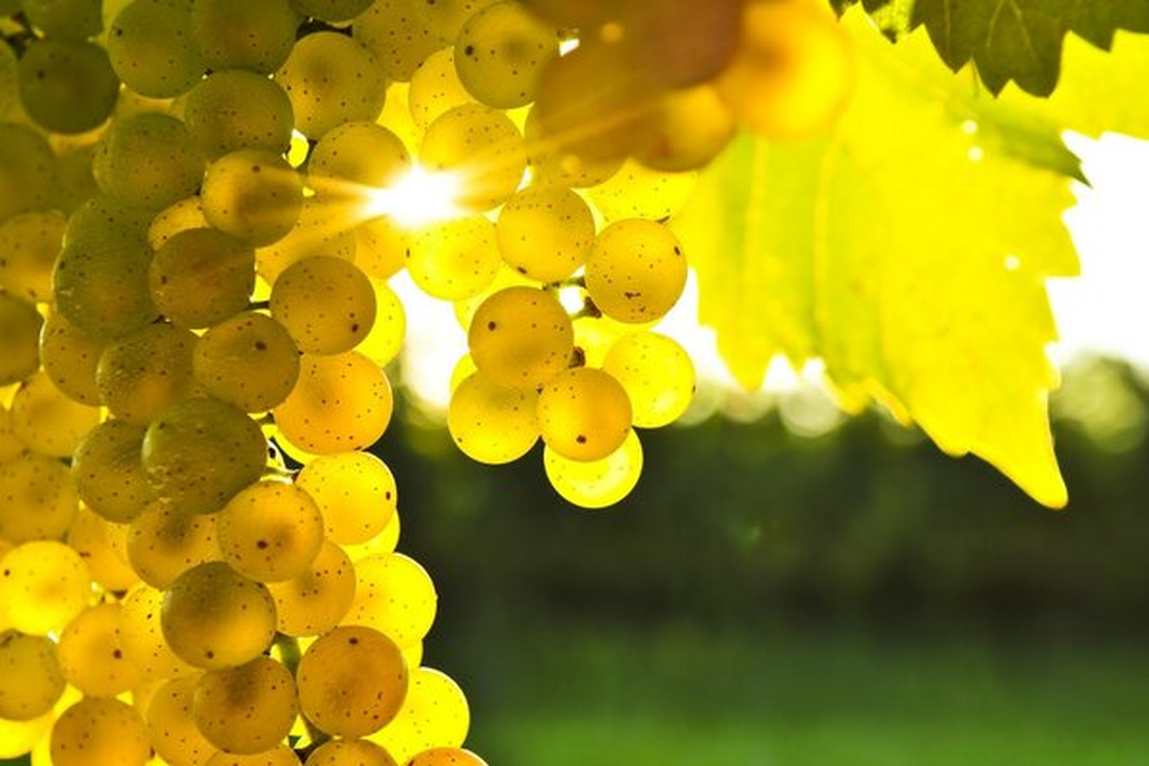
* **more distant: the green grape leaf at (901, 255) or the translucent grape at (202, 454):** The green grape leaf
